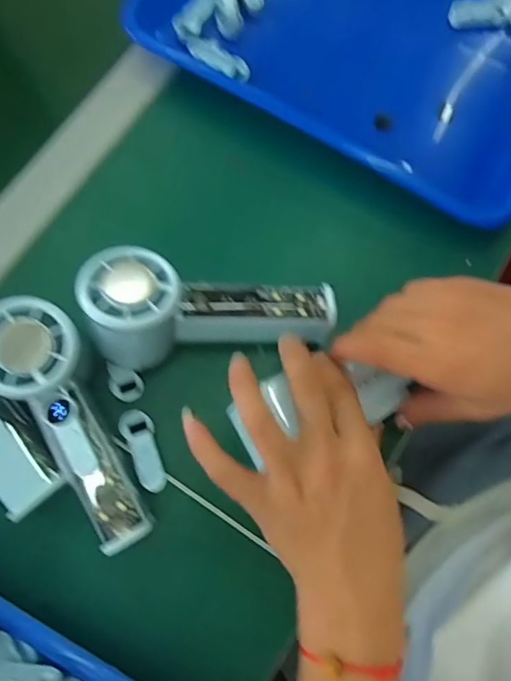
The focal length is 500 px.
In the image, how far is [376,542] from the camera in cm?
25.5

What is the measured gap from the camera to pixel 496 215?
0.349 metres

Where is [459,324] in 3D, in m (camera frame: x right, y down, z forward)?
(0.108, -0.008, 0.263)

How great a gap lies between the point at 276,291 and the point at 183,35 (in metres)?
0.237

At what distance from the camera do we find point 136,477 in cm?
31.4

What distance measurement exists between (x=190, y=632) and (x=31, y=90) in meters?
1.405

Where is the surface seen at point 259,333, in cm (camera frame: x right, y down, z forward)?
(0.2, -0.4, 32.0)

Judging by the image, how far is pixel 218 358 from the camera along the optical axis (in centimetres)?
34.8

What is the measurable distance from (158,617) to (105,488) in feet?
0.281

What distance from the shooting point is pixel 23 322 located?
0.926 feet

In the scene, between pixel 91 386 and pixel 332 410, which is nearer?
pixel 332 410

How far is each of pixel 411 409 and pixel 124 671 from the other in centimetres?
22.1

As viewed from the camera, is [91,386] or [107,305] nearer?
[107,305]

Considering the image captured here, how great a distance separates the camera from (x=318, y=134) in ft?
1.174

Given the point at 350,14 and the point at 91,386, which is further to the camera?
the point at 350,14

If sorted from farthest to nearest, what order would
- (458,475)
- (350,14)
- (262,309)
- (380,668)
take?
(350,14) > (458,475) > (262,309) > (380,668)

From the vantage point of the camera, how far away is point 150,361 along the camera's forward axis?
0.323 meters

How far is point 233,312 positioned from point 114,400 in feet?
0.326

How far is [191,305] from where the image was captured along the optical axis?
30.2 centimetres

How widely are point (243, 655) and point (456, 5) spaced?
0.509 metres

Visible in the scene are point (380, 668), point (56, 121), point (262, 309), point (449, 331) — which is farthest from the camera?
point (56, 121)

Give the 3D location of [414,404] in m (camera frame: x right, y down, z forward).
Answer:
(0.098, 0.039, 0.306)

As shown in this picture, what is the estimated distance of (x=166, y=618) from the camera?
296mm
